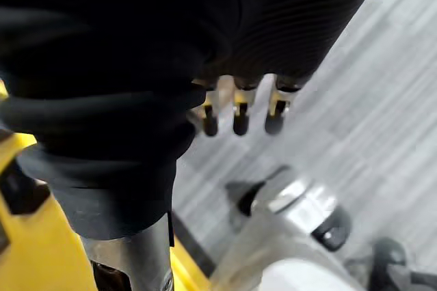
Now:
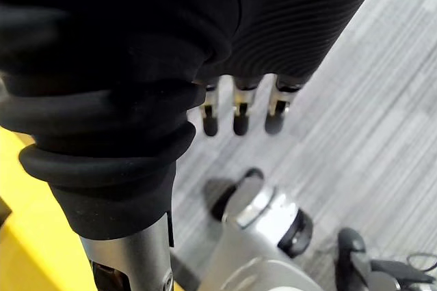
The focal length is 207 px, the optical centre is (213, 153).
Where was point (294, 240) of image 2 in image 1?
[328, 235]
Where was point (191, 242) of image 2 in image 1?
[216, 233]
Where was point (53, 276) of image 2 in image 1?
hidden
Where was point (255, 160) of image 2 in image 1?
[289, 155]
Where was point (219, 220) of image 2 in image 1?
[246, 215]
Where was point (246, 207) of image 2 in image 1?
[281, 194]
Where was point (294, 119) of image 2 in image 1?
[335, 116]
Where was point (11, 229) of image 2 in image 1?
hidden
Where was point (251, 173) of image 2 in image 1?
[285, 168]
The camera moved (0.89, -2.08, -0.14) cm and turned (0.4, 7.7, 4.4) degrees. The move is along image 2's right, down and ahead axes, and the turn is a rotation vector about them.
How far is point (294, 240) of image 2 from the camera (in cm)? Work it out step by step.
Match in image 1: (328, 235)
Lens distortion: small
Corrected for the turn = (328, 235) rotated by (-0.4, -7.7, -4.4) degrees = (300, 224)
Parallax in y = 224 - 240 = -16 px
Pixels from centre = 224 - 153 = 71 px
Depth = (focal length · move down - pixels from centre · move ahead) / parallax = (207 · (-2.08) - 71 · (-0.14)) / (-16) = (-430.56 - (-9.94)) / (-16) = -420.62 / (-16) = 26.3 cm
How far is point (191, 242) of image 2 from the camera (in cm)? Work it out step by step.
Match in image 1: (216, 233)
Lens distortion: small
Corrected for the turn = (216, 233) rotated by (-0.4, -7.7, -4.4) degrees = (194, 236)
Parallax in y = 236 - 242 = -6 px, too small to triangulate
Depth by eye ≈ 60.9 cm
